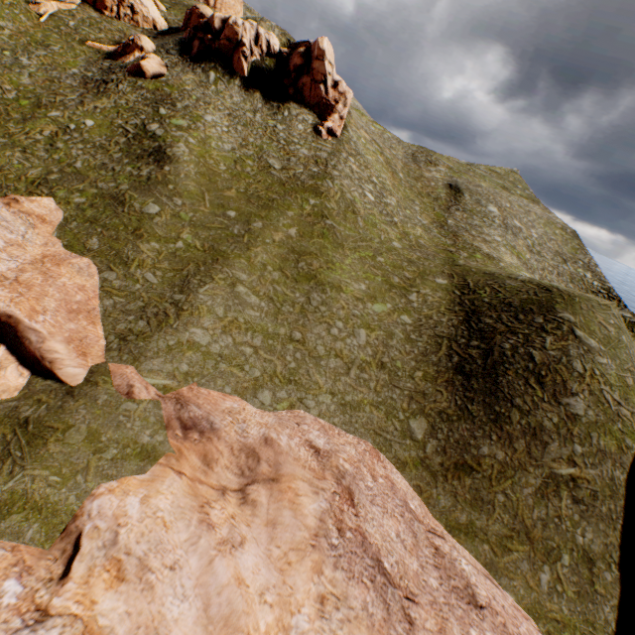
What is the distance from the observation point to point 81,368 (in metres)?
17.1

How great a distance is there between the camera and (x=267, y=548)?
542 inches

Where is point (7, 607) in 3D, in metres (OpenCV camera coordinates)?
(-10.31, 9.65, 10.56)

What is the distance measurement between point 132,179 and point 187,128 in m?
9.96

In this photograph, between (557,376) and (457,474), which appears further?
(557,376)

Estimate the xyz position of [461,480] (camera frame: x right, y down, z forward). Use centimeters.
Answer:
(876, 990, 1927)

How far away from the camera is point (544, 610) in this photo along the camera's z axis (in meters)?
16.5

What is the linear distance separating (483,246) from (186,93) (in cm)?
4070

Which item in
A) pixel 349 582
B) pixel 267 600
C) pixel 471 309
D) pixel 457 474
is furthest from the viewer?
pixel 471 309

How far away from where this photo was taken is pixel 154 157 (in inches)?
1196

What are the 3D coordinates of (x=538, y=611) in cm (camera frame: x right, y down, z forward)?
(1141, 1520, 1641)

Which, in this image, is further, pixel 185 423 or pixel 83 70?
pixel 83 70

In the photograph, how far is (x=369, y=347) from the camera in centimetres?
2403

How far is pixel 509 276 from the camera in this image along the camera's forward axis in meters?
30.6

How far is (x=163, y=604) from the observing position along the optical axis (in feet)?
37.8

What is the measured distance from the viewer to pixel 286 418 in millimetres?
18562

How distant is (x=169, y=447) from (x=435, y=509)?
15035 millimetres

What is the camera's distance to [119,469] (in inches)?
580

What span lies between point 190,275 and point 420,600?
904 inches

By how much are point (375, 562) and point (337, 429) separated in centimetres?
685

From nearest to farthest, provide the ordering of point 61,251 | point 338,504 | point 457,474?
point 338,504 → point 457,474 → point 61,251

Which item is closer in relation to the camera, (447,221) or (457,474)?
(457,474)

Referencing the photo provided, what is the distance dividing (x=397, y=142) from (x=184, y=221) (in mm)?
51225
